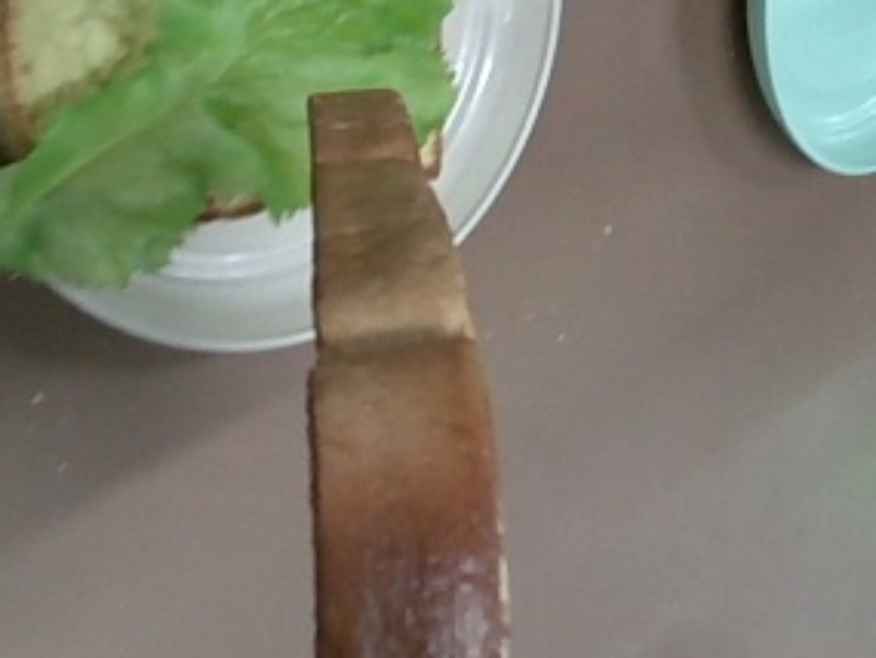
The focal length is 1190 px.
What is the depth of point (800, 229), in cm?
59.3
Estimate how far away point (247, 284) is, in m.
0.373
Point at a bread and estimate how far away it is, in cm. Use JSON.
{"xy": [404, 441], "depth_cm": 11.9}
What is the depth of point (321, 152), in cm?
17.6
